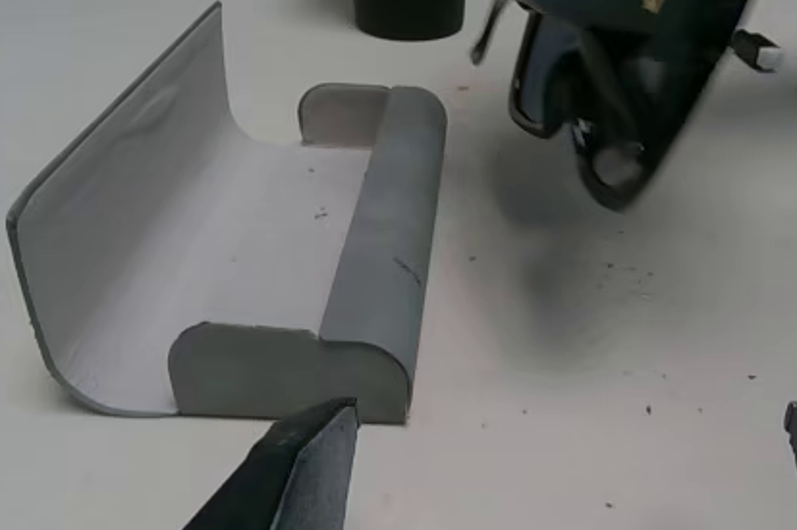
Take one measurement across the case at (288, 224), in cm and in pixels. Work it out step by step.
Actual size ≈ 9.9 cm
Edges: (25, 191), (431, 242)
Size in pixels = √((431 - 25)² + (242 - 191)²) = 409 px
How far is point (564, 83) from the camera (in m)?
0.217
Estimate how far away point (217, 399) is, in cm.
18.2
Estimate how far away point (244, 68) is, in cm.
36.0
